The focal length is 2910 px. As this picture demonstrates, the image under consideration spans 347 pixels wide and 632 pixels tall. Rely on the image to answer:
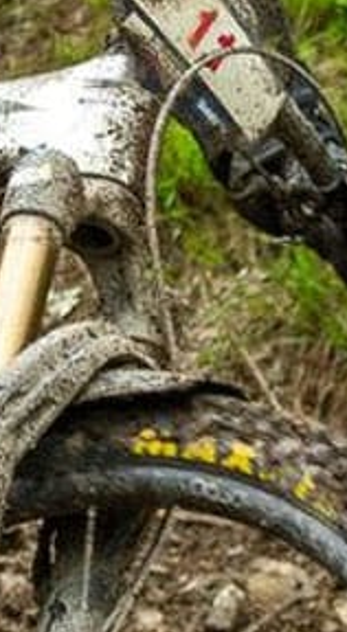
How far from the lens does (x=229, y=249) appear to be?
568cm

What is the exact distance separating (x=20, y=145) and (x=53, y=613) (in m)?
0.57

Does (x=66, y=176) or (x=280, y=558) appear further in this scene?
(x=280, y=558)

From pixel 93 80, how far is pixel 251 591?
1.75 metres

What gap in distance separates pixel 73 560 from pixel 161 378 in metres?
0.29

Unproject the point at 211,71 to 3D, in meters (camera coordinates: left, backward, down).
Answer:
(-0.05, -3.56, -0.30)

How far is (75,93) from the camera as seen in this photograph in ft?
11.9

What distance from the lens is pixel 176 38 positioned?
3560mm

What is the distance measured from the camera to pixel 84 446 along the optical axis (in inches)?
135

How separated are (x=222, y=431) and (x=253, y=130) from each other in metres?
0.44

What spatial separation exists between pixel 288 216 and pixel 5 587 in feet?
5.62

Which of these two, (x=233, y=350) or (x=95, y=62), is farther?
(x=233, y=350)

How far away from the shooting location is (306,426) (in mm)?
3346

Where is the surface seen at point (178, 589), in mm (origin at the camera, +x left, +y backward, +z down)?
(-9, -5226, 488)

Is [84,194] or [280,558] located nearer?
[84,194]

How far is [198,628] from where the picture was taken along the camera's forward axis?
514 cm

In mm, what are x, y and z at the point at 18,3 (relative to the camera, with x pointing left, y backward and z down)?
(353, -6609, -714)

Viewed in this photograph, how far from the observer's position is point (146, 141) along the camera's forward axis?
3579 mm

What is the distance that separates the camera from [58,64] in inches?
249

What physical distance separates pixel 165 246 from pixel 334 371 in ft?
2.06

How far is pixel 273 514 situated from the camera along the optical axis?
3310mm
